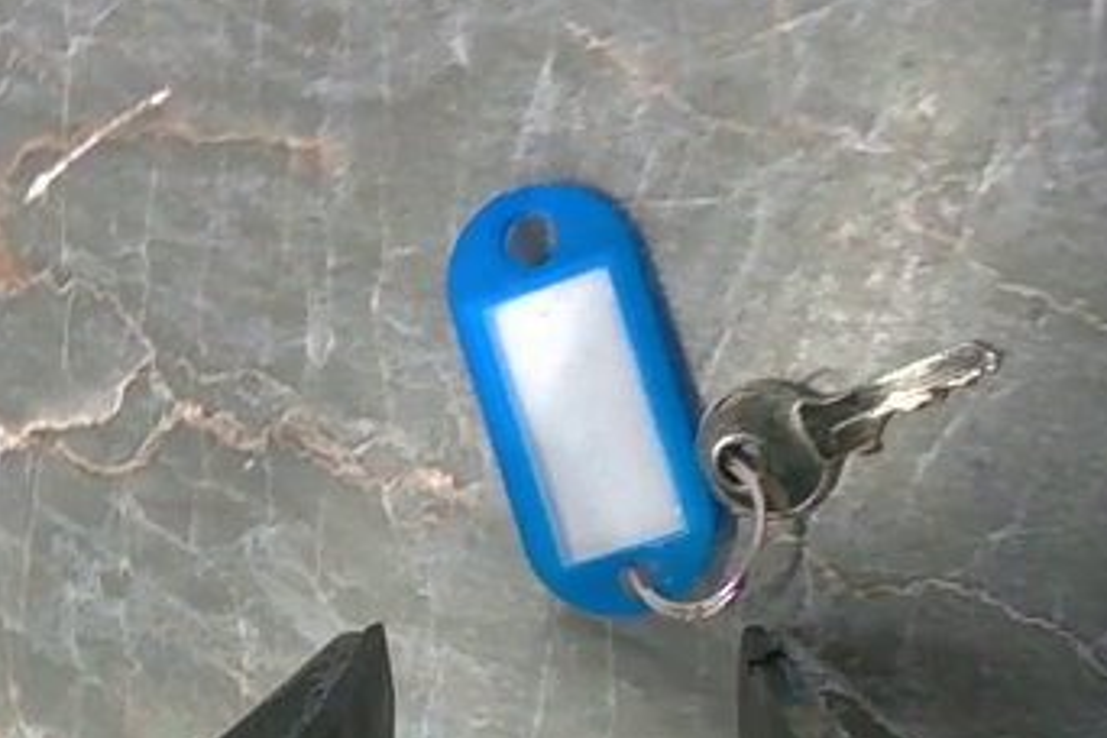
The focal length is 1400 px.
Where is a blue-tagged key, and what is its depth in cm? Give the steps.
Pixel: (561, 322)
Edge pixels: (486, 430), (681, 369)
Span in pixels = sqrt((681 - 486)^2 + (430 - 369)^2) = 204 px
Physical span: about 2.3 cm
Depth = focal length * physical span / span in pixels = 1400 * 2.3 / 204 = 15.8 cm
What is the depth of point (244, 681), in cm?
19.7
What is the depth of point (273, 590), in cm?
19.1
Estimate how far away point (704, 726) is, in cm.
15.9
